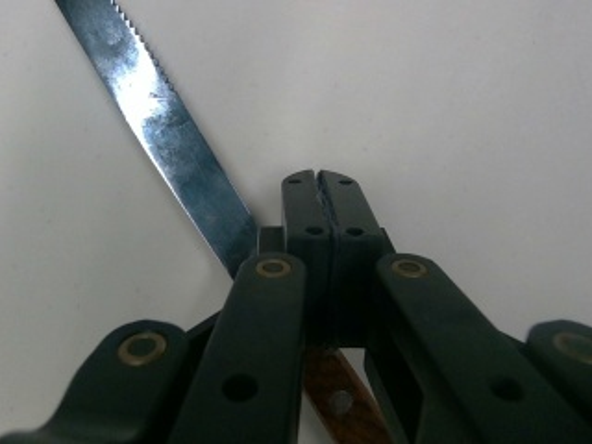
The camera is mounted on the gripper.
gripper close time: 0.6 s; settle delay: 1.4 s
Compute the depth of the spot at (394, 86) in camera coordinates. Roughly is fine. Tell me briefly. From the viewpoint of this photo, the spot at (394, 86) is 115 millimetres away.
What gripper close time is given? The gripper close time is given as 0.6 s.
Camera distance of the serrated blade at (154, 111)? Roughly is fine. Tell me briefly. The range from the camera to the serrated blade at (154, 111) is 109 millimetres.
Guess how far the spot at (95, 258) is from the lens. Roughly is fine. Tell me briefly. From the lens, the spot at (95, 258) is about 108 millimetres away.
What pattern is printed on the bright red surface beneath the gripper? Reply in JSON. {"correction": "The surface is not bright red; it is a plain whitish grey.", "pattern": null}
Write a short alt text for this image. A dark robot gripper hovers above a knife lying on a pale surface.
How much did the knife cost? Can't tell from the photo.
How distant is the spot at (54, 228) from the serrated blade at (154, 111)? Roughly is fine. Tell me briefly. Straight-line distance, the serrated blade at (154, 111) to the spot at (54, 228): 41 millimetres.
